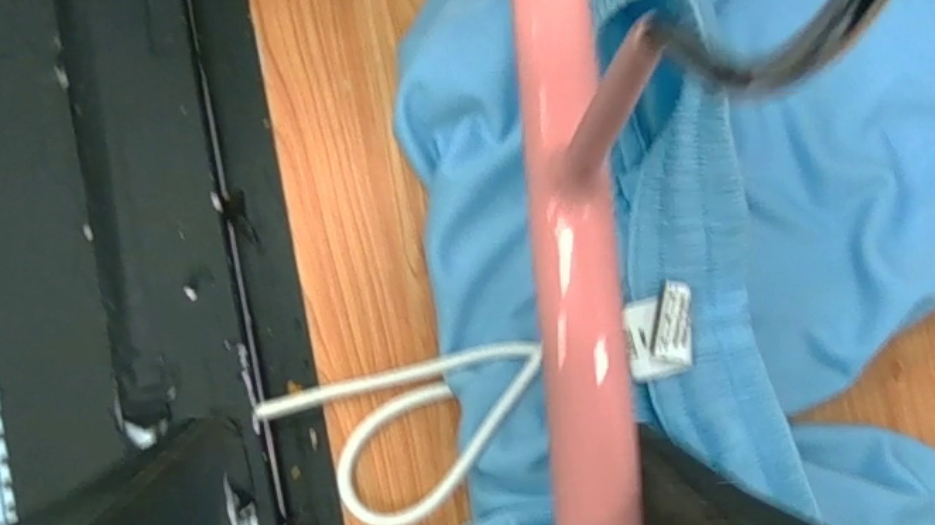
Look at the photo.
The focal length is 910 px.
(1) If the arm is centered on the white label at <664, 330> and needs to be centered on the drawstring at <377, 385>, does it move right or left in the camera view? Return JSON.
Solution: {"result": "left"}
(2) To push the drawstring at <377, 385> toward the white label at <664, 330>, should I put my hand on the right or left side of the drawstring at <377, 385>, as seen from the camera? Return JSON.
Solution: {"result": "left"}
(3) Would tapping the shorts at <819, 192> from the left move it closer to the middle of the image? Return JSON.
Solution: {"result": "no"}
